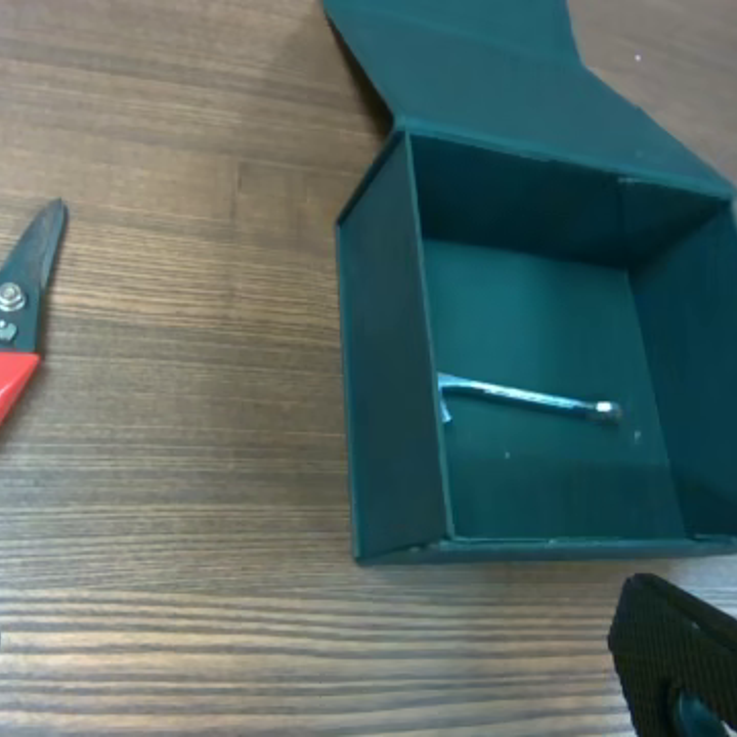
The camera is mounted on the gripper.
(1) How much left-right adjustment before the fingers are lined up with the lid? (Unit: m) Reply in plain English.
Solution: The left-right offset of the lid with respect to the end effector is 0.097 meters right.
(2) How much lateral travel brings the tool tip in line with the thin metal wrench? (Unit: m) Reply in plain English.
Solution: Laterally, the thin metal wrench lies away from the gripper tips by 0.157 meters right.
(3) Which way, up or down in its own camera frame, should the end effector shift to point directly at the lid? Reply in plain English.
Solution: In the camera picture, the vertical way to aim at the lid is up.
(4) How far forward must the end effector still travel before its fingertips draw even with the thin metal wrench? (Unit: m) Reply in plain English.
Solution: Only counting the approach direction, the thin metal wrench is forward of the fingertip plane by 0.243 meters.
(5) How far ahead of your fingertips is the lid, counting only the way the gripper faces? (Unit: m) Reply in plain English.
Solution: In the gripper's forward direction, the gap from the tips to the lid measures 0.332 meters.
